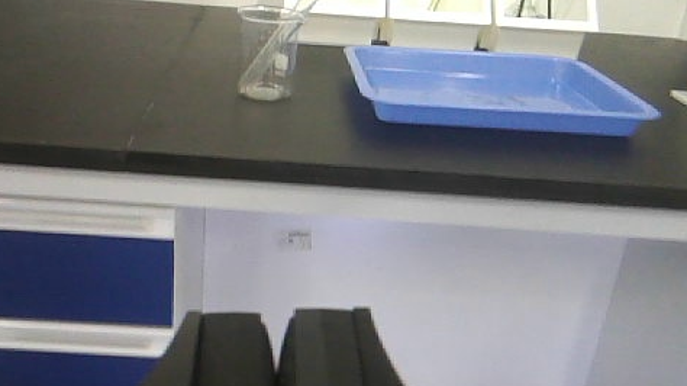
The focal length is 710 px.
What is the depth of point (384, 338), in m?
1.197
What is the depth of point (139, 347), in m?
0.789
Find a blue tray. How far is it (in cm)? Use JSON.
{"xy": [416, 86], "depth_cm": 93.4}
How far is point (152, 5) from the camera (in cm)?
131.1
